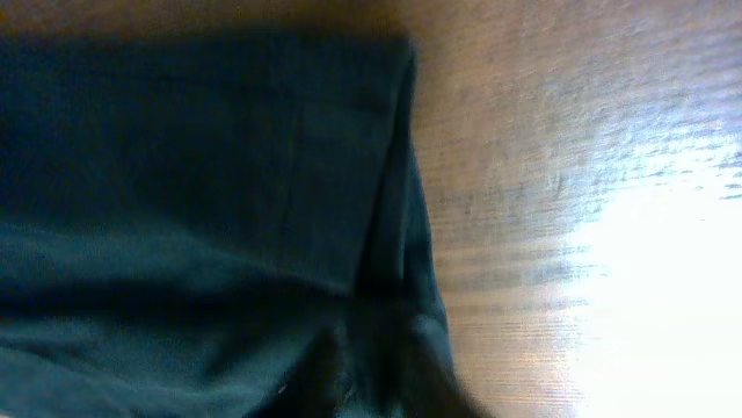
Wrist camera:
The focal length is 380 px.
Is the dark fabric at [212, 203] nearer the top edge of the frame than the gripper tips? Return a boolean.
True
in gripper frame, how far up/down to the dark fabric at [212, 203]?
Up: 1.1 inches
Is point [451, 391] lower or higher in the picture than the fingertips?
Lower
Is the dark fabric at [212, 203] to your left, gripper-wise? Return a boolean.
True
